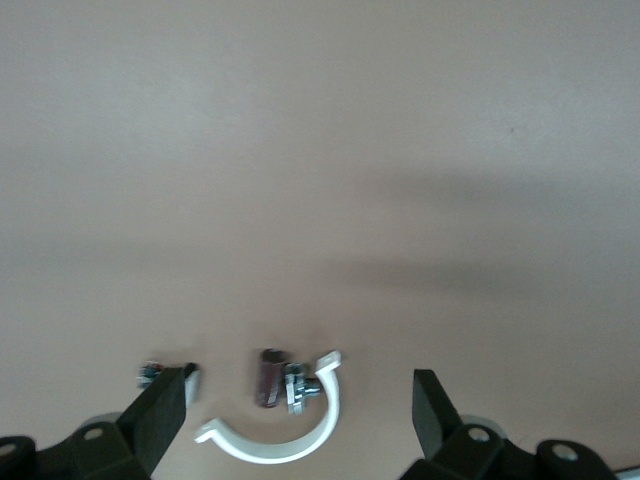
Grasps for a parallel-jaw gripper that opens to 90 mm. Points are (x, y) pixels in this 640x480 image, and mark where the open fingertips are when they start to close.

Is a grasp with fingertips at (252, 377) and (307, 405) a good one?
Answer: Yes

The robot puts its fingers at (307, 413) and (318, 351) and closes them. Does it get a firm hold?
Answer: No

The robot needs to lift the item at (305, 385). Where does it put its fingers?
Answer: [[251, 363], [307, 407]]

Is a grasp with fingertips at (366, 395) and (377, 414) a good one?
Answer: No

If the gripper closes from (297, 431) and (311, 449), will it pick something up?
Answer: Yes

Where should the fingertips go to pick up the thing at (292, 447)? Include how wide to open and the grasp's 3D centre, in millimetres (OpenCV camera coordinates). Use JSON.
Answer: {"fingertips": [[297, 460], [298, 423]], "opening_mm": 56, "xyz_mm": [-31, 247, 480]}

